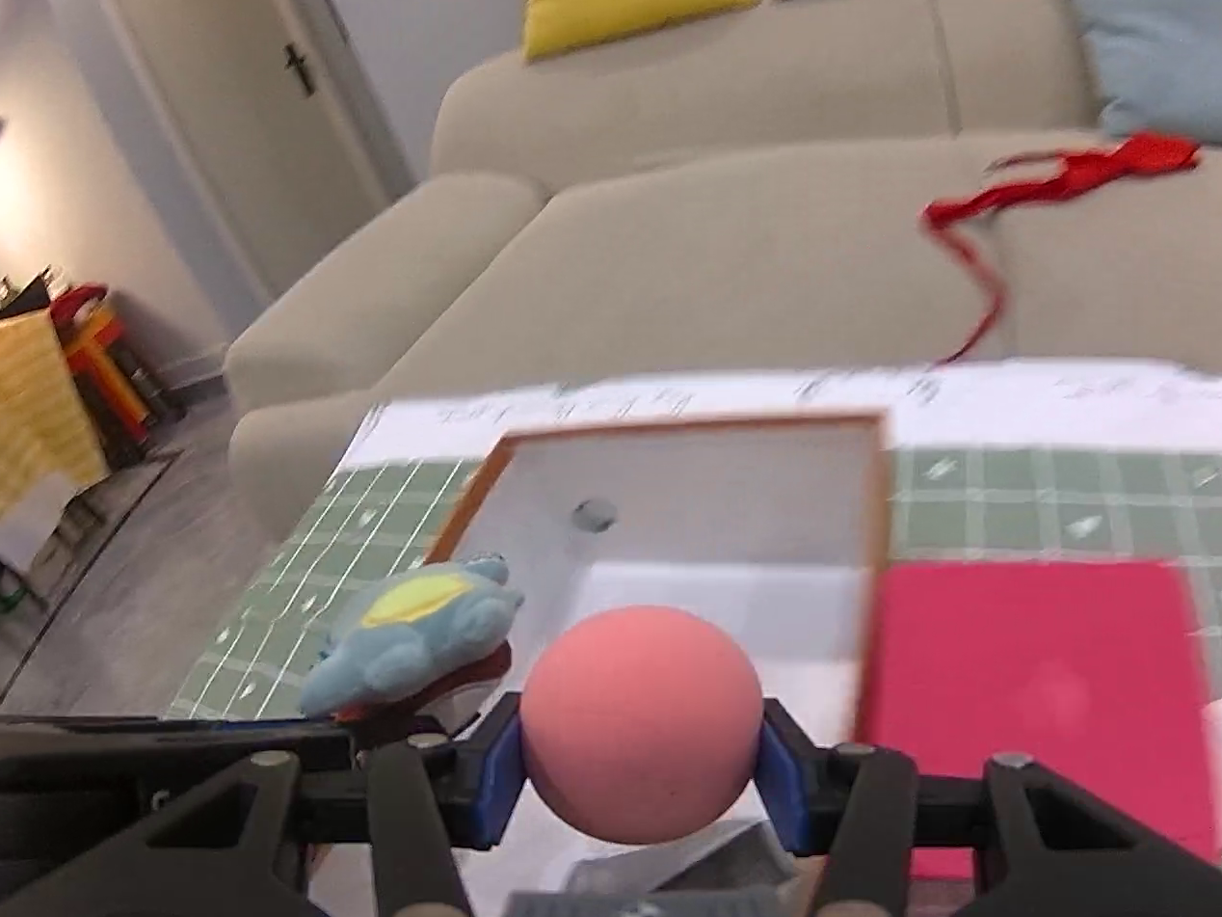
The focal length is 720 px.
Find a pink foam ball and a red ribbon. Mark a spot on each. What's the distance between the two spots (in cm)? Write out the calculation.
Pink foam ball: at (641, 724), depth: about 12.2 cm
Red ribbon: at (1060, 184), depth: about 60.1 cm
Difference in the image plane: about 60.2 cm
Depth difference = 60.1 - 12.2 = 47.9 cm
Distance = sqrt(difference in the image plane^2 + depth difference^2) = sqrt(60.2^2 + 47.9^2) = 76.9 cm
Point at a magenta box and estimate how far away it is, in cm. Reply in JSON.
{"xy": [1036, 695], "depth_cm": 19.7}
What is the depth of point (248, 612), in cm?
56.2
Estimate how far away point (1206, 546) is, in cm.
32.4
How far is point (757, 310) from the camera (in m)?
0.649
